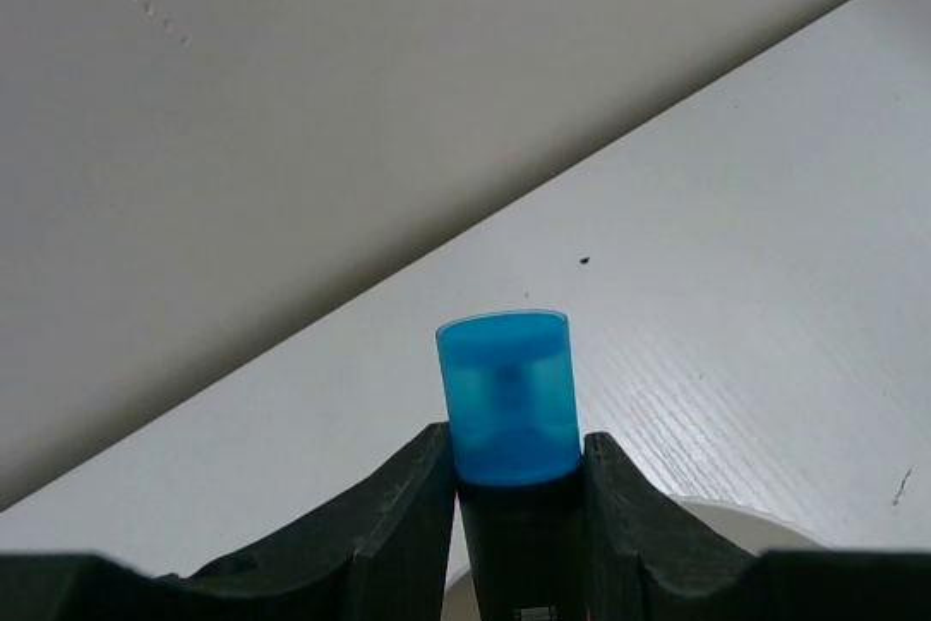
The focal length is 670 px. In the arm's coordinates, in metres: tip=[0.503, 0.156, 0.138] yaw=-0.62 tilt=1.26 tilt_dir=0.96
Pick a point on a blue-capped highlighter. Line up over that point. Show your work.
Blue-capped highlighter: pixel (508, 379)
Where the gripper would land: (517, 442)
Error right in the picture ≈ -0.001 m
Error up in the picture ≈ 0.005 m
Picture right, in the arm's axes = (cos(yaw), sin(yaw)) = (cos(-0.62), sin(-0.62)) = (0.814, -0.581)
Picture up, in the arm's axes = (-sin(yaw), cos(yaw)) = (0.581, 0.814)
Move = error right × picture right + error up × picture up = -0.001 × (0.814, -0.581) + 0.005 × (0.581, 0.814) = (0.002, 0.005) m
New position = tip + move = (0.503, 0.156) + (0.002, 0.005) = (0.505, 0.161) m
Distance to move = √(0.002² + 0.005²) = 0.005 m
Lined up already (within 0.02 m)? 0.005 < 0.02, so yes
